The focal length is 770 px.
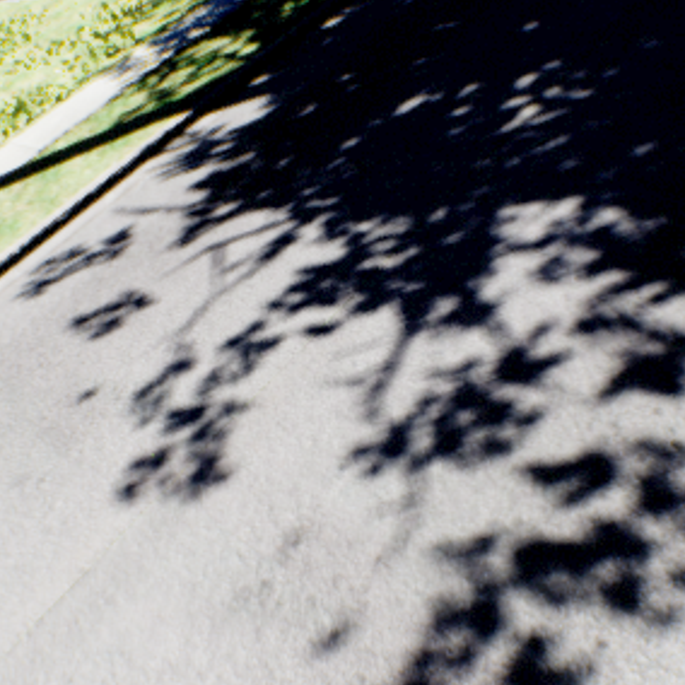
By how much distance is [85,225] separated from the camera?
8.43m

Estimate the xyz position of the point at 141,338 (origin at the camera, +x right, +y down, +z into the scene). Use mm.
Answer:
(-1684, -30, 6394)

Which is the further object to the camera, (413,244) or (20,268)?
(20,268)

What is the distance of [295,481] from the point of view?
4.67 meters

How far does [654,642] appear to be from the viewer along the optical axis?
332 centimetres

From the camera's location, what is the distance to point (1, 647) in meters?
4.52

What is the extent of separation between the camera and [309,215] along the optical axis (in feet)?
22.5

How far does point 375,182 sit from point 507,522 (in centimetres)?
378

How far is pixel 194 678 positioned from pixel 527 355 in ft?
8.64

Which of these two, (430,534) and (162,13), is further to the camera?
(162,13)

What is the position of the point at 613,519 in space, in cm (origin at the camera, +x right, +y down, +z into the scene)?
(132, 87, 379)

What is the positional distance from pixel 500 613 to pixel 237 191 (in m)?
5.24

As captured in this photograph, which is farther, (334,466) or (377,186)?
(377,186)

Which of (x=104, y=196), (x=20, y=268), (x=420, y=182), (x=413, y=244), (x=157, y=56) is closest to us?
(x=413, y=244)

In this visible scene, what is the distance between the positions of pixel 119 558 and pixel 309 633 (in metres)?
1.46

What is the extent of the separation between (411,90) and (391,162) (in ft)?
4.47

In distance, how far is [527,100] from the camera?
6989mm

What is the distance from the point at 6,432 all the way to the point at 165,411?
1501 mm

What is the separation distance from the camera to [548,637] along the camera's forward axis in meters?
3.49

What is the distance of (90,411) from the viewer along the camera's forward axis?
5.91 meters

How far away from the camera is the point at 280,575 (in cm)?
421

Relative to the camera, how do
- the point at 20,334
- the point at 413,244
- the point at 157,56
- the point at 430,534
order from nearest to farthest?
the point at 430,534 < the point at 413,244 < the point at 20,334 < the point at 157,56

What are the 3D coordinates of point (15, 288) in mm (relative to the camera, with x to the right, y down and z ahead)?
(-3389, -561, 7926)
